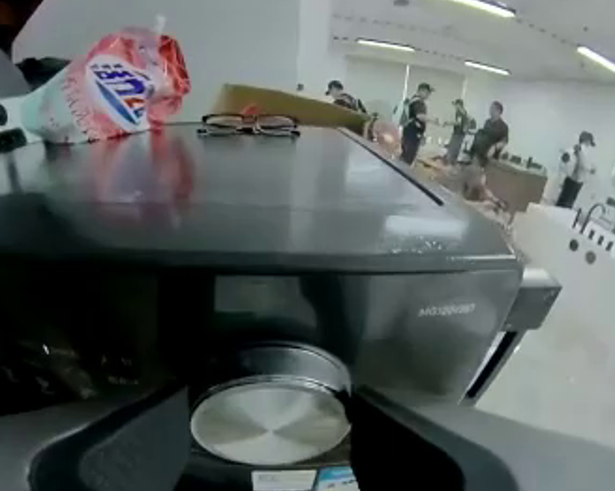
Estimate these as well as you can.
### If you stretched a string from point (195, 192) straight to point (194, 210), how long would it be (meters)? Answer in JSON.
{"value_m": 0.021}

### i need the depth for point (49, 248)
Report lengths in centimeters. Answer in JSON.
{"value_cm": 9.2}

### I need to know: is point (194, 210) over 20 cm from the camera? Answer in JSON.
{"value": false}

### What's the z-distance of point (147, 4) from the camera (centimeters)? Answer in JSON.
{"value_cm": 103.7}

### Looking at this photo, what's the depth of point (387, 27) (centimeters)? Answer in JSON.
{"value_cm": 451.0}

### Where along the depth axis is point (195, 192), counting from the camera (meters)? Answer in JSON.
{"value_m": 0.140}

